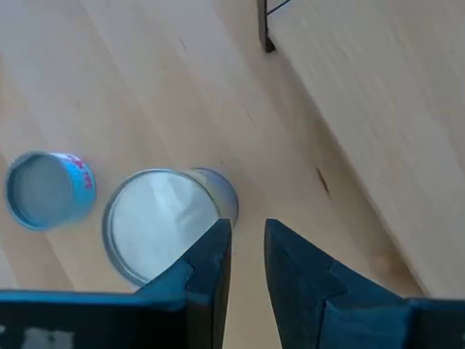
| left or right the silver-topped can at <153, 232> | left |
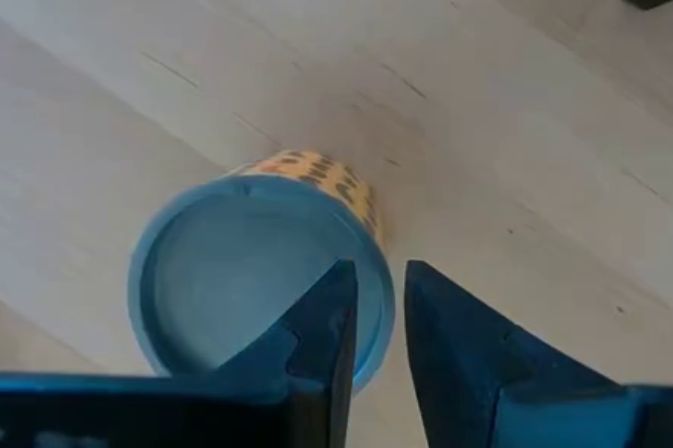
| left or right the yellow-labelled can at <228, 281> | left |
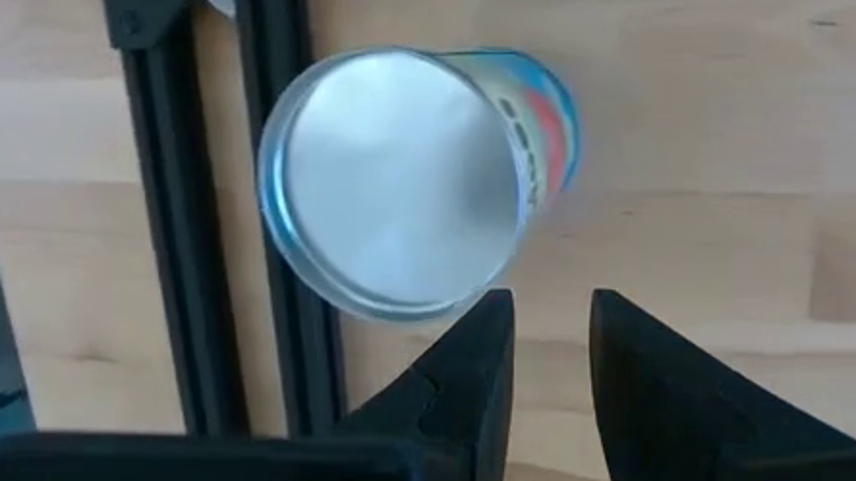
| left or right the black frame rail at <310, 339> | left |
